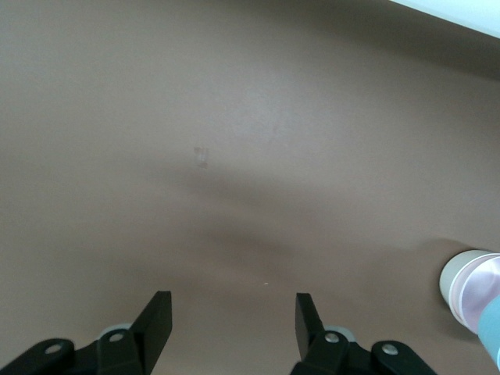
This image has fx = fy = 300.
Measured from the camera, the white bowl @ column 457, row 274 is 17.1 inches away.
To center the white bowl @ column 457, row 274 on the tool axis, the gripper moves 12.0 inches to the right and 3.2 inches down.
